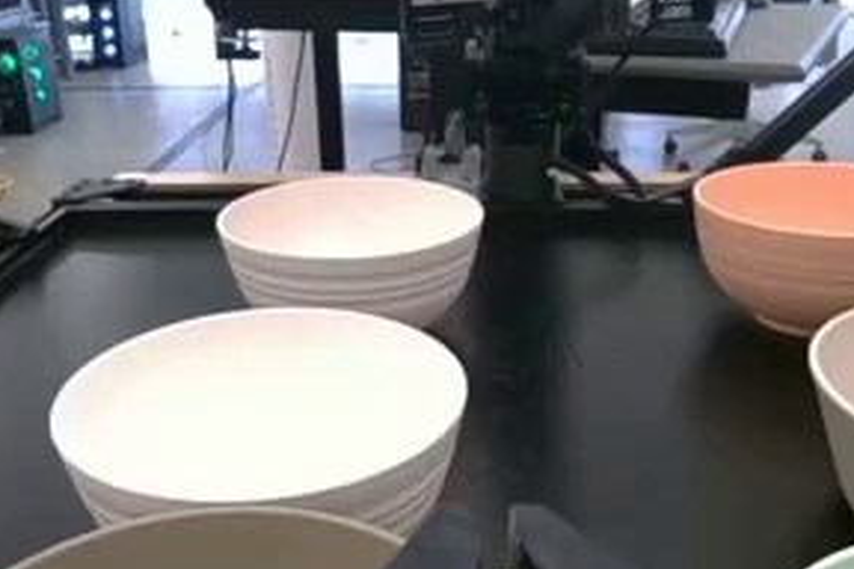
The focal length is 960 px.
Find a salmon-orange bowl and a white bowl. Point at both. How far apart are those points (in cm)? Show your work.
Salmon-orange bowl: at (822, 256), depth: about 49.6 cm
White bowl: at (268, 407), depth: about 41.4 cm
Offset in the image plane: about 28.6 cm
Depth offset = 49.6 - 41.4 = 8.2 cm
Distance = sqrt(offset in the image plane^2 + depth offset^2) = sqrt(28.6^2 + 8.2^2) = 29.8 cm
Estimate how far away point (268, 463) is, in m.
0.397
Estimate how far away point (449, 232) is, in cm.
57.6
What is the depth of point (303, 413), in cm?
41.4
